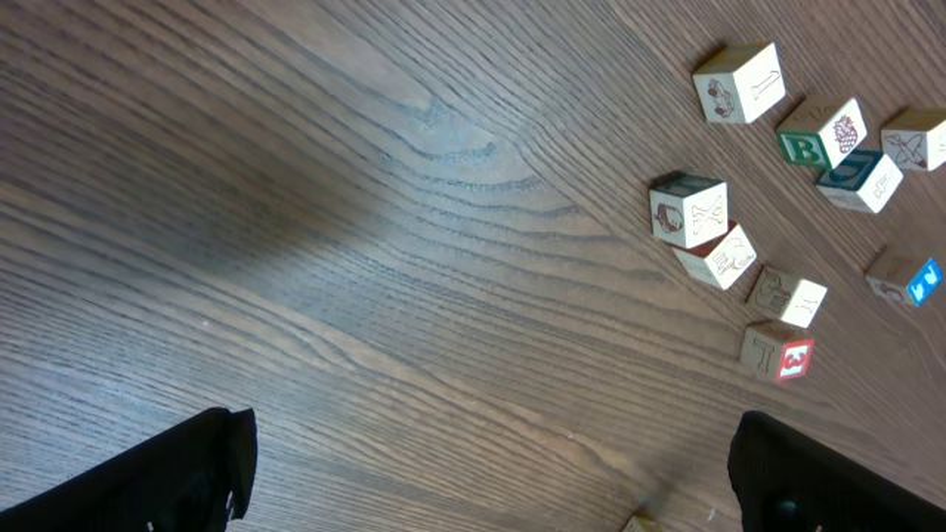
Operator: In the wrist camera image, what side-to-side and up-down translation aligns the tool tip with the pale cube at column 822, row 130?
Robot: 20.1 centimeters to the right, 2.3 centimeters up
Operator: how far till the fingertips are even with the red-faced cube at column 776, row 345
Robot: 20.2 centimeters
Operator: so is the red-faced cube at column 776, row 345 left of the tool tip or what
Robot: no
